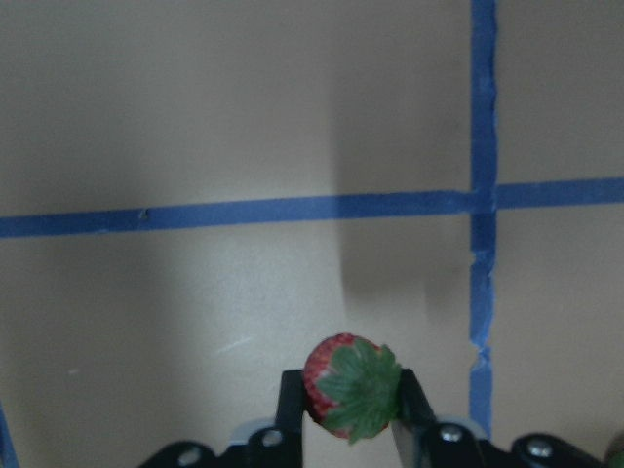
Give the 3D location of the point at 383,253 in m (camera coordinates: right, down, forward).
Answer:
(0.028, 0.008, 0.184)

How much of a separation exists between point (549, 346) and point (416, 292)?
0.06 m

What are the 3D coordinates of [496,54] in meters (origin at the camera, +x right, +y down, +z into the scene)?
(0.065, -0.064, 0.160)

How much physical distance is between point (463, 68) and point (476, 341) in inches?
4.27

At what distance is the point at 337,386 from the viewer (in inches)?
5.45

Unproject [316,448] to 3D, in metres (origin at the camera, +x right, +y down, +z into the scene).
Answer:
(0.001, 0.100, 0.211)

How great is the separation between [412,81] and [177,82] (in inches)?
3.52

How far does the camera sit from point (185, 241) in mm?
192

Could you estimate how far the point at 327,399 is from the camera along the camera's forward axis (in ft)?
0.45

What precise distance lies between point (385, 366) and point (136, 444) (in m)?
0.15

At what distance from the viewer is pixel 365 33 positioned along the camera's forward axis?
164 millimetres

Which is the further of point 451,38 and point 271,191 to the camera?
point 271,191

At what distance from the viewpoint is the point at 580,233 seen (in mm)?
173

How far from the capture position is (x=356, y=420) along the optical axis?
13.7 cm

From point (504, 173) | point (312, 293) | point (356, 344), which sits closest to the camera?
point (356, 344)

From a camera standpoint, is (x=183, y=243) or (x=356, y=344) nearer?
(x=356, y=344)

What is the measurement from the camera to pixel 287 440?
11.2 centimetres

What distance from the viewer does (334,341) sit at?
15.1 centimetres

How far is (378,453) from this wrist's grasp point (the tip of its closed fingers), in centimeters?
6.6

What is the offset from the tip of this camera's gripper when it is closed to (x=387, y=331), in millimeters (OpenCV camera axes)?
(19, -17, 32)

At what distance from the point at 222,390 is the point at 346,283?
3.09 inches

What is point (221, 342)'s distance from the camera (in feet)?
0.67

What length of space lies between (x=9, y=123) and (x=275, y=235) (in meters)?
0.12

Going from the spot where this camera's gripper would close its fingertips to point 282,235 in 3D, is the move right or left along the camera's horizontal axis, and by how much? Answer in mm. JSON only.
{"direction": "left", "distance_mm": 25}

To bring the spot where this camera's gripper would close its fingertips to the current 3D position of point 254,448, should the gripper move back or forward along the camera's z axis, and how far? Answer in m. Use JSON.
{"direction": "back", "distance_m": 0.051}

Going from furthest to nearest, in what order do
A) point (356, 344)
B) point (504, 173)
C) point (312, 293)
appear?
point (312, 293) > point (504, 173) > point (356, 344)

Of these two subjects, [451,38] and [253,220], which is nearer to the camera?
[451,38]
